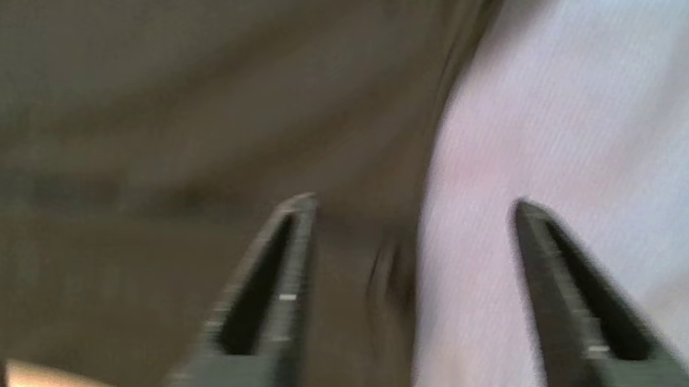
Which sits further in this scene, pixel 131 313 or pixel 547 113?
pixel 131 313

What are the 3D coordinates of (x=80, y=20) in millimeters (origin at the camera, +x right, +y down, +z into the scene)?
(-151, -100, 284)

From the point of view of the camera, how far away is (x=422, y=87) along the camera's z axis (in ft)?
0.721

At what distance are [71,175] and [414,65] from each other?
0.219 meters

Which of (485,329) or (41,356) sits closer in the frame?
(485,329)

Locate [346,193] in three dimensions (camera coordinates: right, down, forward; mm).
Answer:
(1, 0, 241)

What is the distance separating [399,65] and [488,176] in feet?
0.218

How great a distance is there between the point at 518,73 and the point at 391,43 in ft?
0.197

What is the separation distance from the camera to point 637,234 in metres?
0.189

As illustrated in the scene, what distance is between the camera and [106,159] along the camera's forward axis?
0.940 ft

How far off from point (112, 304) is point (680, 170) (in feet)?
1.062

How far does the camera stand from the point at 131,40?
0.884 feet

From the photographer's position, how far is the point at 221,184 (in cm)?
26.7

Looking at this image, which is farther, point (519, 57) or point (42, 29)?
point (42, 29)

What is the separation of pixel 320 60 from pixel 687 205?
17.4 centimetres

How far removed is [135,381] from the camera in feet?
1.075

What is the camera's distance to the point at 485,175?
0.700 feet

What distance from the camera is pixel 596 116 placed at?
0.189 metres

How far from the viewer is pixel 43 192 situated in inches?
12.11

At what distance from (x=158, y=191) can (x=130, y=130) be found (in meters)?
0.038

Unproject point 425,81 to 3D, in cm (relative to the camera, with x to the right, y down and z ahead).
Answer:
(3.8, -5.2, 21.8)
